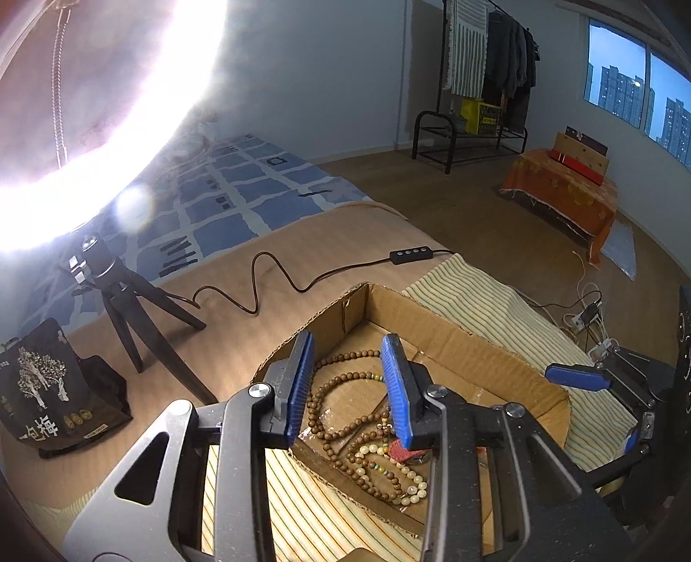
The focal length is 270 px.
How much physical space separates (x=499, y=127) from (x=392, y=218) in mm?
2021

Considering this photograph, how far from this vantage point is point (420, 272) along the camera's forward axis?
1.257 feet

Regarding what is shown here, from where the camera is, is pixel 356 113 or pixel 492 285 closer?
pixel 492 285

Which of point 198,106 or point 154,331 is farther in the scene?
point 198,106

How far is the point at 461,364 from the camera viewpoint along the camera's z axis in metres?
0.248

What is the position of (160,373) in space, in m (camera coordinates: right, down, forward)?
(-0.228, 0.123, 0.250)

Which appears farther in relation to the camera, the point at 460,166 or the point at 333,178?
the point at 460,166

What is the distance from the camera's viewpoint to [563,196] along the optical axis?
1.025m

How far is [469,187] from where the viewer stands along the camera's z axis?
1428 mm

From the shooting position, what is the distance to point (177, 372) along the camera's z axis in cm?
20.5

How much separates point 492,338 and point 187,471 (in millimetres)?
328

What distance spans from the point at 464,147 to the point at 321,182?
203.8cm

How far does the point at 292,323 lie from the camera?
0.317 m

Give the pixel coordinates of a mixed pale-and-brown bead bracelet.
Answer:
(388, 471)

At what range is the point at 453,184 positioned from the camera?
145.2 centimetres

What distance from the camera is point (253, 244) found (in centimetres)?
43.4

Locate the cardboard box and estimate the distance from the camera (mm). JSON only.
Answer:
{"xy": [474, 342], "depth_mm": 228}

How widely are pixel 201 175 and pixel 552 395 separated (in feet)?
3.241

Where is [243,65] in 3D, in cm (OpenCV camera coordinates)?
(-53.0, -106.9, 98.9)
